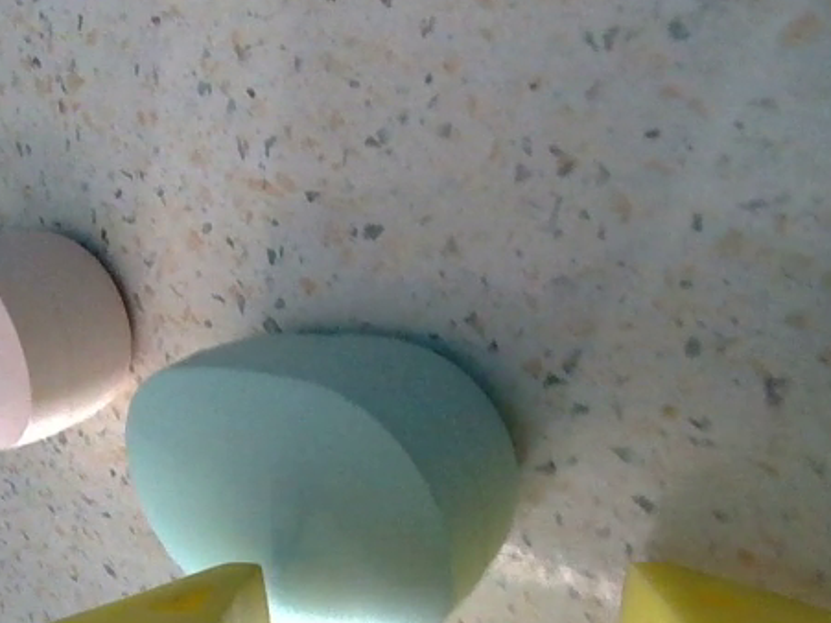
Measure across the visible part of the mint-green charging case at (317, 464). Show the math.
True size ≈ 5.1 cm
Opposite edges: (164, 368), (486, 570)
Size in pixels = √((486 - 164)² + (570 - 368)²) = 380 px
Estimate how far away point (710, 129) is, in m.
0.076
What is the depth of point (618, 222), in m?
0.085
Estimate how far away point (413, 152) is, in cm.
9.7
